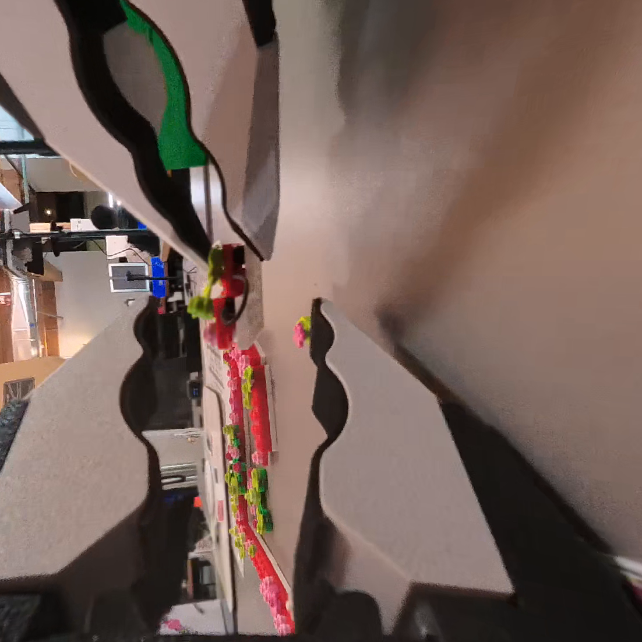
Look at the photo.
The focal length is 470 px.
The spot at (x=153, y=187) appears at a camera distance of 0.13 m.
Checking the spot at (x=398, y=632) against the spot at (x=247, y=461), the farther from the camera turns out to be the spot at (x=247, y=461).
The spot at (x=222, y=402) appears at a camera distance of 0.43 m.
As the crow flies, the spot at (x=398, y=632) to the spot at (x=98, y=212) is 3.34 m.
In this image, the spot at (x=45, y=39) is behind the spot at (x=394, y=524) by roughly 0.03 m.
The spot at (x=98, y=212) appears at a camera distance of 2.94 m.
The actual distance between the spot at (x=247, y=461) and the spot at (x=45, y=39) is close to 0.28 m.
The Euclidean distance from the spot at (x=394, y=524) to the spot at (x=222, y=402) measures 0.38 m.
